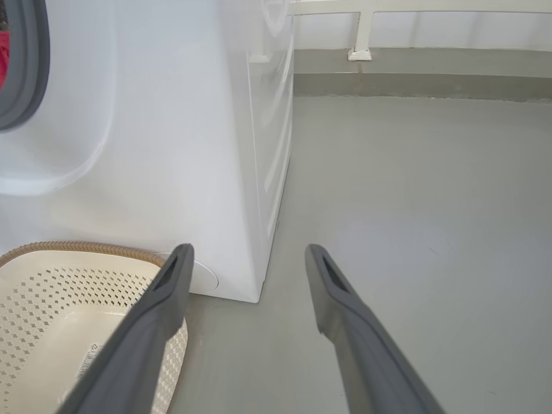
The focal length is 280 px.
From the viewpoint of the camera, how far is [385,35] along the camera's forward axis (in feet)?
3.63

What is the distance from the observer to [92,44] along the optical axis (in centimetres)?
20.6

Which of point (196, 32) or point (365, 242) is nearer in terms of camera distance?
point (196, 32)

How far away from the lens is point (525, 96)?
93.7 centimetres

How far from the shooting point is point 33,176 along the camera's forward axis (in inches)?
12.53

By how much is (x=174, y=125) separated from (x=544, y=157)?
0.90 m

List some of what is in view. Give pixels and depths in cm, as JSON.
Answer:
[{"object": "washing machine", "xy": [172, 115], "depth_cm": 22.1}]

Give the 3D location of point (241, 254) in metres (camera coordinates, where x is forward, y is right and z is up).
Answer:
(0.344, -0.043, -0.058)

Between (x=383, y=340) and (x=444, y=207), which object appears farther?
(x=444, y=207)

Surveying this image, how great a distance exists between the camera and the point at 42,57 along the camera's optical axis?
0.22 metres

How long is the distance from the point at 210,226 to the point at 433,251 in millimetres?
437

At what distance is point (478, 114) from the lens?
0.91 meters

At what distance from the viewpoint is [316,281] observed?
9.5cm

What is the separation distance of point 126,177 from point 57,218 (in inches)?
6.61

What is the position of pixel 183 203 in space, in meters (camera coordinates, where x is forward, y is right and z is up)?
(0.292, -0.098, 0.004)

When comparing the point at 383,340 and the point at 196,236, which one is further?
the point at 196,236

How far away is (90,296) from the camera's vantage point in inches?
17.18

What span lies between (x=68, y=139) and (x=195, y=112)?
0.534 ft
